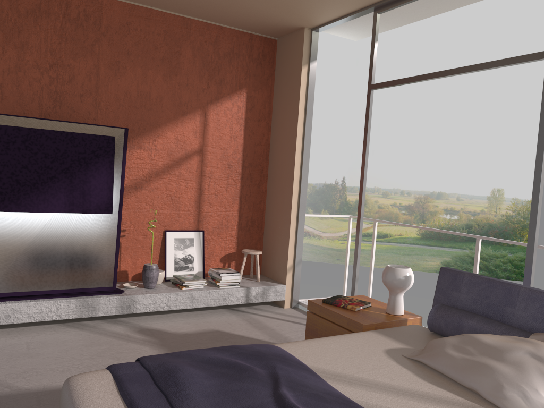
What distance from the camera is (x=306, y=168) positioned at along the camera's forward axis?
5.34m

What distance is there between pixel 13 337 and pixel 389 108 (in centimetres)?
1987

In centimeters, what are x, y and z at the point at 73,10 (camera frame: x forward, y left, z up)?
(453, 191, 186)

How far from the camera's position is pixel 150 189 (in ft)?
16.6

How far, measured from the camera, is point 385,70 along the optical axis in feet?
70.3

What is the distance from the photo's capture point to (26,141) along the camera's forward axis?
4060 mm

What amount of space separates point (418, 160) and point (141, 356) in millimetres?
19545

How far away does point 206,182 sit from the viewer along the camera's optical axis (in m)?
5.38

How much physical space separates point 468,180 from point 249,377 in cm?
2112

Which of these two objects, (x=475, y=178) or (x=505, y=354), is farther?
(x=475, y=178)

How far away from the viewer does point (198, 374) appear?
2032 millimetres

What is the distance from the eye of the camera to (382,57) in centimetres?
2142

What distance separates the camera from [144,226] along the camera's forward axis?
16.6ft

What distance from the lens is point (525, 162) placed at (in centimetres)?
2071

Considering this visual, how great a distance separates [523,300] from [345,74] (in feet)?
66.4

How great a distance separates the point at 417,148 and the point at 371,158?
6.87 feet

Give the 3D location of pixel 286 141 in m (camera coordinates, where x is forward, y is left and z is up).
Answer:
(5.46, -0.16, 0.73)

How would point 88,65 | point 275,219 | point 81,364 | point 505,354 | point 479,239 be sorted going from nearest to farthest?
point 505,354
point 81,364
point 479,239
point 88,65
point 275,219

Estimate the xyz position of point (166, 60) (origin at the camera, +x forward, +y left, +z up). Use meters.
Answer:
(5.03, 1.13, 1.53)

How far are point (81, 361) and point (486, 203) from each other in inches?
815

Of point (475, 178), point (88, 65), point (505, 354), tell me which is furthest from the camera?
point (475, 178)

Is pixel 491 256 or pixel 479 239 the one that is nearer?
pixel 479 239

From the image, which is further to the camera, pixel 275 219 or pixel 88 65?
pixel 275 219
